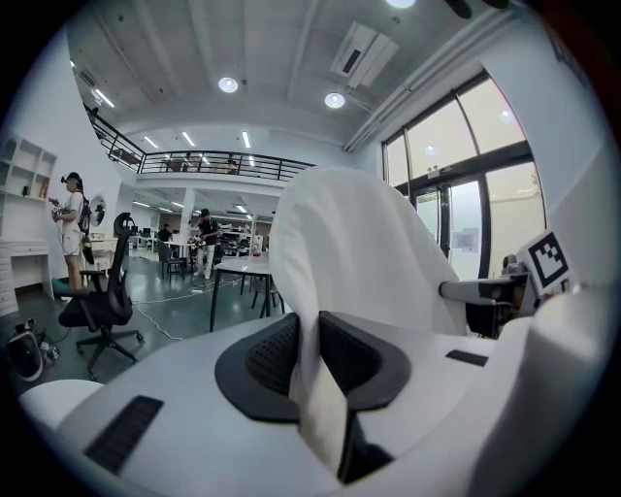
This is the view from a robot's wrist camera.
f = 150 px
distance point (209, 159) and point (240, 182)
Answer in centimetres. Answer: Looks like 151.0 centimetres.
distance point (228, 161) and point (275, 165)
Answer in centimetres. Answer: Looks like 140.3 centimetres.
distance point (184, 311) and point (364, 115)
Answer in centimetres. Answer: Looks like 608.9 centimetres.
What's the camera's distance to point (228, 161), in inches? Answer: I'd say 144.5 inches.
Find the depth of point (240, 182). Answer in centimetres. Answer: 351.8 centimetres from the camera.
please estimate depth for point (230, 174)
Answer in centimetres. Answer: Looks like 366.4 centimetres.
